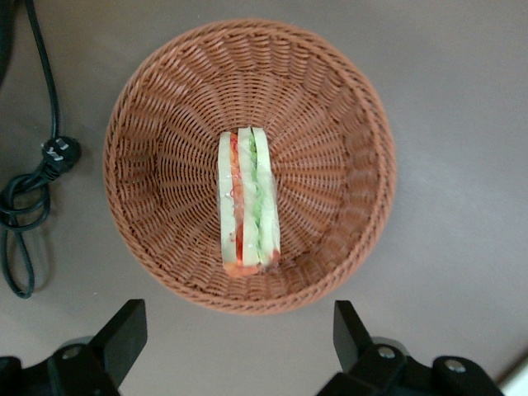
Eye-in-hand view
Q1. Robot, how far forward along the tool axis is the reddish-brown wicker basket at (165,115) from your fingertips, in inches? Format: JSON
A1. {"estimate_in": 8.4}

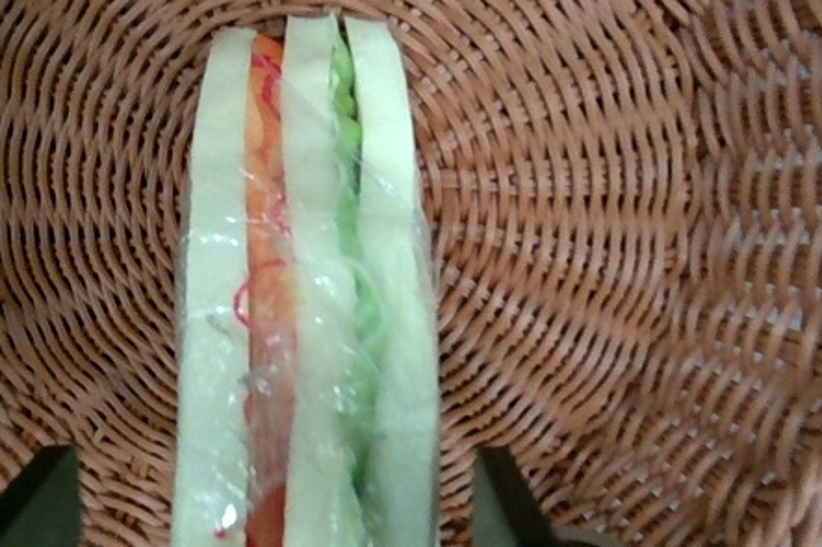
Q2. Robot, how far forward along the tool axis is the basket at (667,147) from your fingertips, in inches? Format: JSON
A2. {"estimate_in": 1.8}

